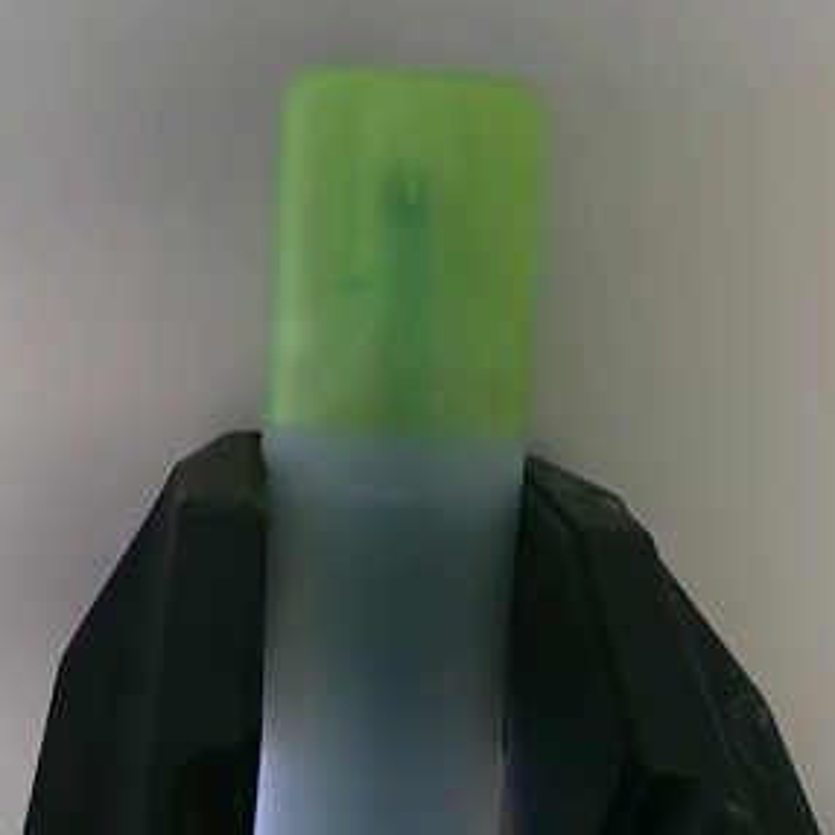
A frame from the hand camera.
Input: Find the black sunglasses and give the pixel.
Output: I can't see the black sunglasses here.
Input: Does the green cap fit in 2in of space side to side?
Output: Yes
